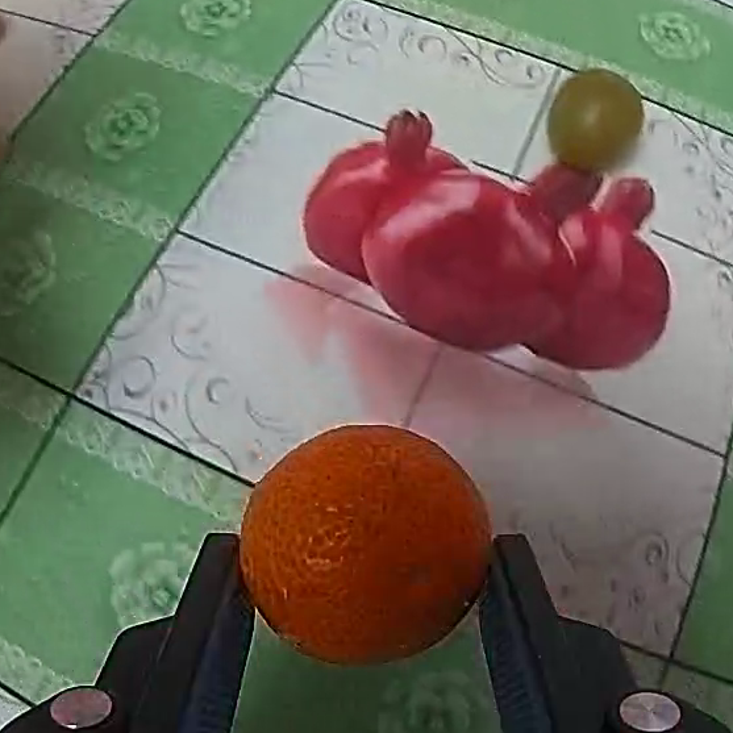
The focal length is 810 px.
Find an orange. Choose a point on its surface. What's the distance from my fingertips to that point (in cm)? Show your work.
Where the fingertips would meet: at (366, 571), depth: about 12.9 cm
Orange: at (363, 559), depth: about 9.8 cm
Ahead = object depth - fingertip depth = 9.8 - 12.9 = -3.1 cm
Right of the fingertips: about -0.1 cm
Down from the fingertips: about -1.0 cm
Distance = sqrt(ahead^2 + right^2 + down^2) = sqrt((-3.1)^2 + (-0.1)^2 + (-1.0)^2) = 3.3 cm
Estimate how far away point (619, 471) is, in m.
0.161
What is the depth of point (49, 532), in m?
0.153
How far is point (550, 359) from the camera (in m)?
0.172
